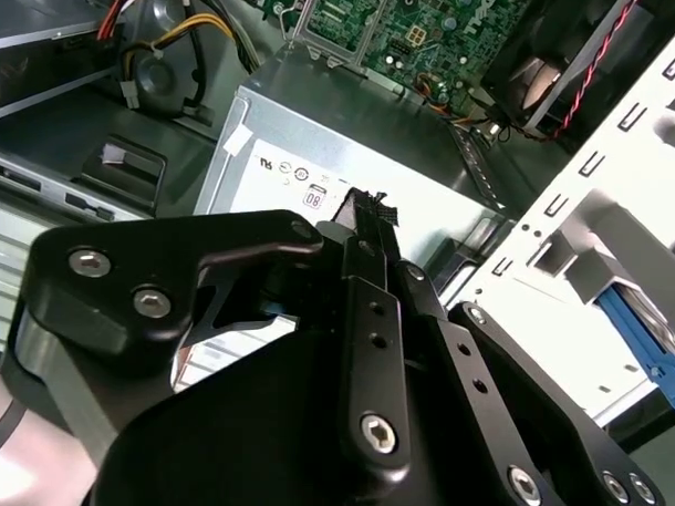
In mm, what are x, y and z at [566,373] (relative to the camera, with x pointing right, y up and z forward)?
(258, -136, 492)

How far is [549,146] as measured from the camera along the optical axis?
8.30 inches

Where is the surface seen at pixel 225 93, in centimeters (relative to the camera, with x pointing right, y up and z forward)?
(-8.7, 12.4, 33.7)

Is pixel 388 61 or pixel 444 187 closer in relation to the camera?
pixel 444 187

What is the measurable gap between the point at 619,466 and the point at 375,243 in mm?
77

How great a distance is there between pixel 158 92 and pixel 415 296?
0.304 metres

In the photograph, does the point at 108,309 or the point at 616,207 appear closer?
the point at 108,309

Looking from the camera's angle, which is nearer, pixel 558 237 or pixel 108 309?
pixel 108 309

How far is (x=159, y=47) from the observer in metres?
0.264

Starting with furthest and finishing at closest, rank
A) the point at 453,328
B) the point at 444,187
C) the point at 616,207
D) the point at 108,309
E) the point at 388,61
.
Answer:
the point at 616,207 > the point at 388,61 > the point at 444,187 > the point at 453,328 > the point at 108,309

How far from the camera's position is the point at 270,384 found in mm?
73

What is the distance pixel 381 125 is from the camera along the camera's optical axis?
23.6 cm

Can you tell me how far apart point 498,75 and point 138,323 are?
243mm

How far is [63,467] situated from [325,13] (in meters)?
0.436

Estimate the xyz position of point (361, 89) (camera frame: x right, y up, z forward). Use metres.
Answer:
(0.016, 0.107, 0.284)

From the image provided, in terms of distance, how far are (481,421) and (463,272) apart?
15.0 centimetres

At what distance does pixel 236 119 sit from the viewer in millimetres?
195

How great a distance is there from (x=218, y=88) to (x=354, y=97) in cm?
13.1

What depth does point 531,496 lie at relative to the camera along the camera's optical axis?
64 millimetres

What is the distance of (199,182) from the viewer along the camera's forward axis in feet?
0.969

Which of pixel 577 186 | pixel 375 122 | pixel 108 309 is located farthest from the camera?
pixel 375 122

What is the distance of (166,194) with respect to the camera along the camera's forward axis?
260mm

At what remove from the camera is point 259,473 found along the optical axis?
0.193 feet
